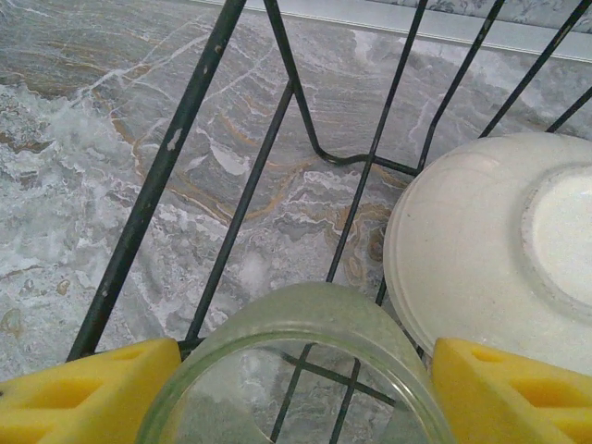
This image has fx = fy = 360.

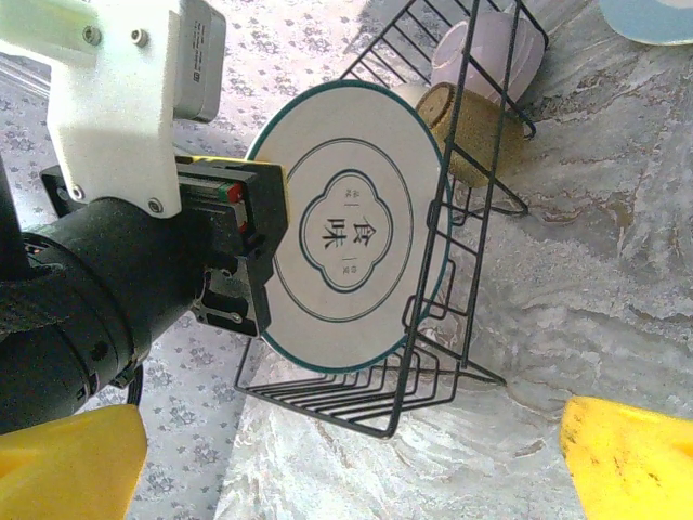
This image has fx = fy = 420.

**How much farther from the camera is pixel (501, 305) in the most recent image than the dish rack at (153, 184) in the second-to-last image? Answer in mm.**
259 mm

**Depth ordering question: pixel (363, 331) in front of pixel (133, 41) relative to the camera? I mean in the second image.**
no

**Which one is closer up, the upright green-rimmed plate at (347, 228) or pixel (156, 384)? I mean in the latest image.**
the upright green-rimmed plate at (347, 228)

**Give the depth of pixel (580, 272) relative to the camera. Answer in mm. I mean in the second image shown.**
299 mm

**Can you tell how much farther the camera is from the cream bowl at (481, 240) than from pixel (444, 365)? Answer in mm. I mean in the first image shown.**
36 mm

